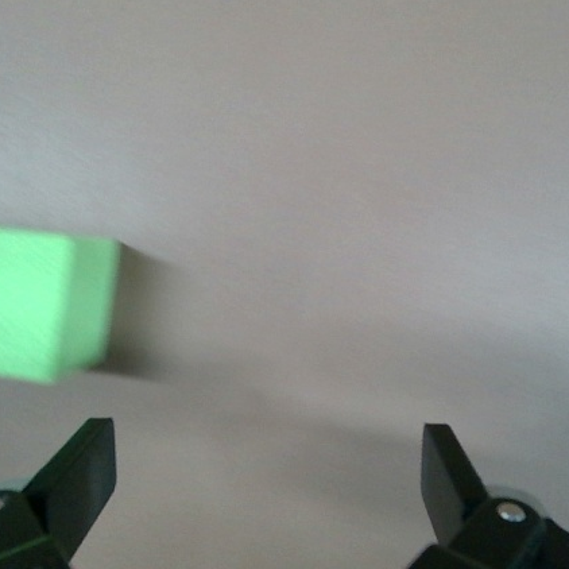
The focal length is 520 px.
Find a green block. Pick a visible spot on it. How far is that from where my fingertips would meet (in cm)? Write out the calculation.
Where the fingertips would meet: at (269, 448), depth ≈ 16.4 cm
Green block: at (6, 302), depth ≈ 20.9 cm
Forward = object depth - fingertip depth = 20.9 - 16.4 = 4.5 cm
Right of the fingertips ≈ -10.9 cm
Down from the fingertips ≈ -4.2 cm
Distance = √(forward² + right² + down²) = √(4.5² + (-10.9)² + (-4.2)²) = 12.5 cm
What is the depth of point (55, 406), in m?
0.263
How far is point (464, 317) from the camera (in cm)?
27.0
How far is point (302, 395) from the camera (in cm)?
26.6
